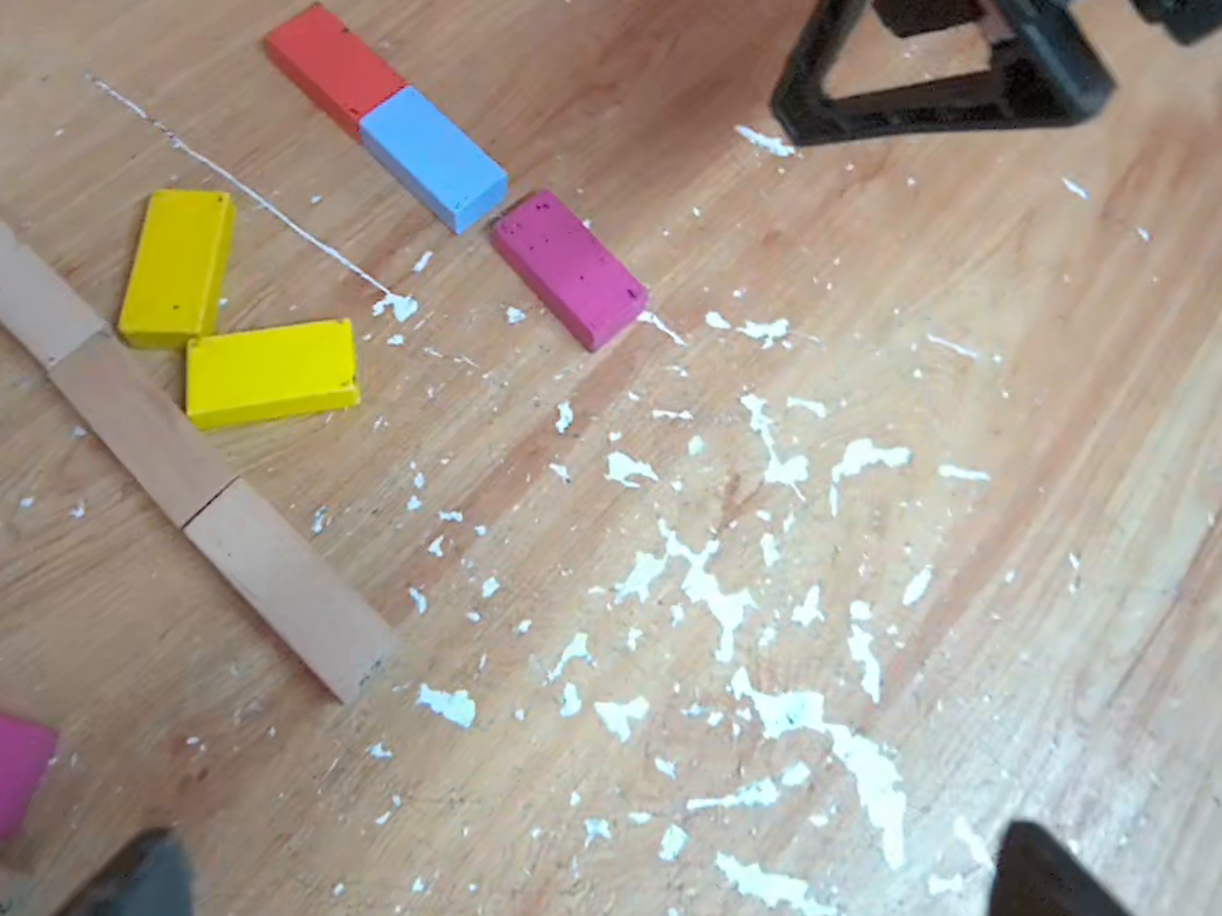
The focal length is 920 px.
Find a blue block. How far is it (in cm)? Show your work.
Position in the image: (413, 139)
Endpoints: (378, 107), (491, 212)
Size in pixels = √((491 − 378)² + (212 − 107)²) = 154 px
True size ≈ 6.6 cm
Depth = focal length × true size ÷ size in pixels = 920 × 6.6 ÷ 154 = 39.4 cm
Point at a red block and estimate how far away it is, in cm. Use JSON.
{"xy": [331, 63], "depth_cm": 39.6}
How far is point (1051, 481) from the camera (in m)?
0.348
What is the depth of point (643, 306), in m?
0.365
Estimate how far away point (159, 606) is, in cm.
30.4
